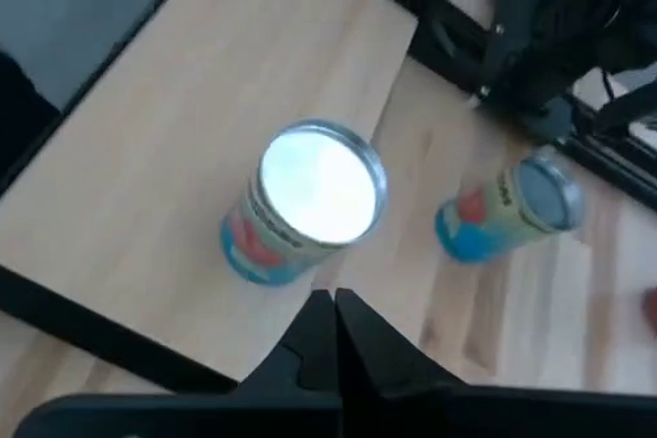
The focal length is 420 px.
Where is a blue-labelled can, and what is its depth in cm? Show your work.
Location: (515, 208)
Edge pixels: (491, 181), (524, 243)
Span in pixels = sqrt((524 - 491)^2 + (243 - 181)^2) = 70 px
Physical span: about 5.5 cm
Depth = focal length * physical span / span in pixels = 420 * 5.5 / 70 = 33.0 cm
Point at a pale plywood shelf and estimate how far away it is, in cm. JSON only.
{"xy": [175, 118], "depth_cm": 28.9}
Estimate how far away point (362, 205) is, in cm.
19.7
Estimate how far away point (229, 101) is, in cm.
30.8
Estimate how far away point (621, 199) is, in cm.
48.3
